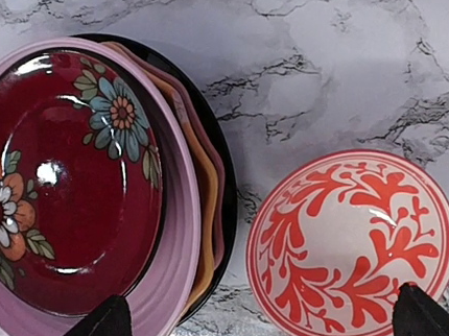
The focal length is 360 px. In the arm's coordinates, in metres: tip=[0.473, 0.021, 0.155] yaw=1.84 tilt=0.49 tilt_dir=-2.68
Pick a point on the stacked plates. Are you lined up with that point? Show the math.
Stacked plates: at (61, 189)
Where the gripper would land: (278, 227)
Error right in the picture ~ -0.127 m
Error up in the picture ~ 0.021 m
Picture right, in the arm's axes = (cos(yaw), sin(yaw)) = (cos(1.84), sin(1.84)) = (-0.266, 0.964)
Picture up, in the arm's axes = (-sin(yaw), cos(yaw)) = (-0.964, -0.266)
Move = error right * picture right + error up * picture up = -0.127 * (-0.266, 0.964) + 0.021 * (-0.964, -0.266) = (0.014, -0.128) m
Goal = tip + move = (0.473, 0.021) + (0.014, -0.128) = (0.487, -0.107) m
Length of the move = sqrt(0.014**2 + (-0.128)**2) = 0.129 m
Lined up (within 0.02 m)? 0.129 >= 0.02, so no
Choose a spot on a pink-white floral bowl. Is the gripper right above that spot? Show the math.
Pink-white floral bowl: at (353, 246)
Where the gripper would land: (278, 227)
Error right in the picture ~ 0.048 m
Error up in the picture ~ -0.019 m
Picture right, in the arm's axes = (cos(yaw), sin(yaw)) = (cos(1.84), sin(1.84)) = (-0.266, 0.964)
Picture up, in the arm's axes = (-sin(yaw), cos(yaw)) = (-0.964, -0.266)
Move = error right * picture right + error up * picture up = 0.048 * (-0.266, 0.964) + (-0.019) * (-0.964, -0.266) = (0.006, 0.051) m
Goal = tip + move = (0.473, 0.021) + (0.006, 0.051) = (0.479, 0.072) m
Length of the move = sqrt(0.006**2 + 0.051**2) = 0.051 m
Lined up (within 0.02 m)? 0.051 >= 0.02, so no
